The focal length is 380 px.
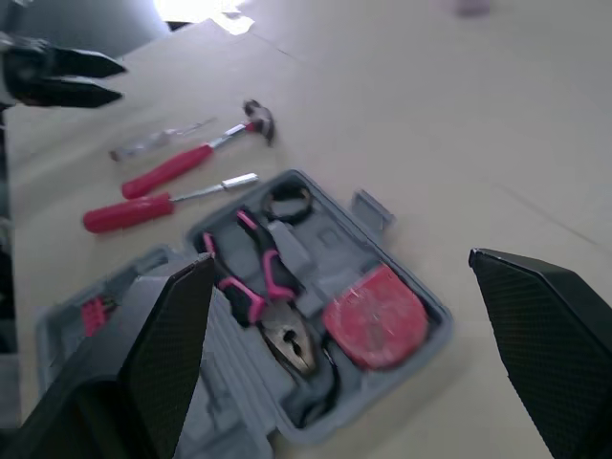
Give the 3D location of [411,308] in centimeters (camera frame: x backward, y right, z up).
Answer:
(-25.7, 7.2, -5.3)

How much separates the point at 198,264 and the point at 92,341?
0.104ft

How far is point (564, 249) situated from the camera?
0.934ft

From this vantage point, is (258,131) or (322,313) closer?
(322,313)

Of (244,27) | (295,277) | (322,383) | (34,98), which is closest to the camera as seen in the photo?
(322,383)

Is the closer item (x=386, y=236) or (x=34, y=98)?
(x=386, y=236)

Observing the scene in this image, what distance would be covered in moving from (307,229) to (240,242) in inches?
2.34

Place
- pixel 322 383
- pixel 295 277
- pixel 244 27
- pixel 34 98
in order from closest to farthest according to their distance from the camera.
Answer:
1. pixel 322 383
2. pixel 295 277
3. pixel 34 98
4. pixel 244 27

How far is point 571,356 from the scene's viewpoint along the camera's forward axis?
64 mm

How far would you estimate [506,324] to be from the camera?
0.086 metres

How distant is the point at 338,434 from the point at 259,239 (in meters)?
0.158

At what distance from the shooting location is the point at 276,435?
23.0cm

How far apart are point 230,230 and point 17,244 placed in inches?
10.09

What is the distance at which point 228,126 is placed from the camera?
0.475 metres

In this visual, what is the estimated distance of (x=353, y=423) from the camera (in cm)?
23.2

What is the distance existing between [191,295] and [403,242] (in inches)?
9.60

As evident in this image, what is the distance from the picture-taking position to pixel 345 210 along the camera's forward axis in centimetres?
32.5

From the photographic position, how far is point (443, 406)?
229 millimetres

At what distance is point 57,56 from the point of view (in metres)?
0.415

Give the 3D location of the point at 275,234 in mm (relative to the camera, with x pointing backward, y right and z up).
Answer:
(-319, -26, -4)

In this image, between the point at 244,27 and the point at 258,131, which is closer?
the point at 258,131

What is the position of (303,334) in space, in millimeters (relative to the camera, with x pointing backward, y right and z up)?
(-259, -2, -71)

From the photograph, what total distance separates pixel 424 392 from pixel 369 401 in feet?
0.114
